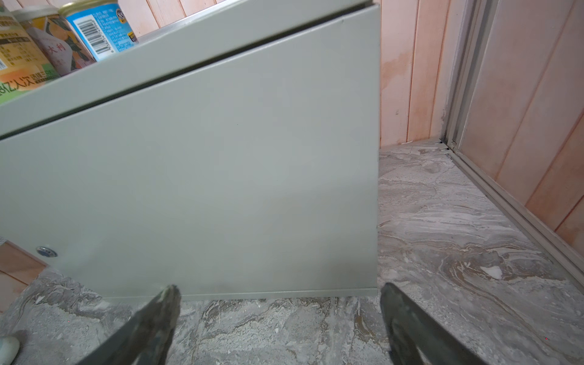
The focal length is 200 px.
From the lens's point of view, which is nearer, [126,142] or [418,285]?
[126,142]

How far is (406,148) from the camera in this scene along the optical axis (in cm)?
51.6

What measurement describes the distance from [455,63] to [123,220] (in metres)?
0.669

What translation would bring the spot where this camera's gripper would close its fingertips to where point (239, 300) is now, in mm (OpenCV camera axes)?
(-65, 149, 260)

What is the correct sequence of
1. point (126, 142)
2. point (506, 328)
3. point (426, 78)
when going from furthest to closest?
point (426, 78)
point (506, 328)
point (126, 142)

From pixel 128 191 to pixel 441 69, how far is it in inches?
24.62

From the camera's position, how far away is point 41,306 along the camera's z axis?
481mm

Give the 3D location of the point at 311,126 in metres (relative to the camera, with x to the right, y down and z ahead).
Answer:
(0.026, -0.036, 0.153)

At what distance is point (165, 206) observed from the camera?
0.225m

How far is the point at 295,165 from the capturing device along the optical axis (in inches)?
6.89

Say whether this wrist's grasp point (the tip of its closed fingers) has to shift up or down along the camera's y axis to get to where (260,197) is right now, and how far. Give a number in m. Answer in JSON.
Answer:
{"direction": "up", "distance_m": 0.032}

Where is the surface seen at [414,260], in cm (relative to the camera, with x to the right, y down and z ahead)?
(21.6, 12.2, 32.0)

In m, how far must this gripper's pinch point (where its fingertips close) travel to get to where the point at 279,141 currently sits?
0.104

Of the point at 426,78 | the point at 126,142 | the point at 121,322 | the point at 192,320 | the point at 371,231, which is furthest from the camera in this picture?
the point at 426,78

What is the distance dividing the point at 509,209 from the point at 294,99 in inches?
17.14

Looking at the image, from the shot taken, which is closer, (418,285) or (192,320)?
(418,285)

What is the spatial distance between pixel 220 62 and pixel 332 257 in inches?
8.97

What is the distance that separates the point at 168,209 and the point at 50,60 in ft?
0.754

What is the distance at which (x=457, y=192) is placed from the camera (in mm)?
384

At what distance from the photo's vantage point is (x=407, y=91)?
1.599ft

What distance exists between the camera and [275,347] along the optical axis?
28.9cm

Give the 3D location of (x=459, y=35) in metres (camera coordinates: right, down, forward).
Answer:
(0.374, -0.274, 0.417)

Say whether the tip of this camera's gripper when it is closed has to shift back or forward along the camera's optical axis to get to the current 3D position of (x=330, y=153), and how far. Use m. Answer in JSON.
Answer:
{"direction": "forward", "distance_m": 0.071}

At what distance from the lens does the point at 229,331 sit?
32.3cm

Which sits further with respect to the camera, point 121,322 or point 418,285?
point 121,322

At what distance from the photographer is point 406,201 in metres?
0.403

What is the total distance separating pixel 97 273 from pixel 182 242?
0.716 feet
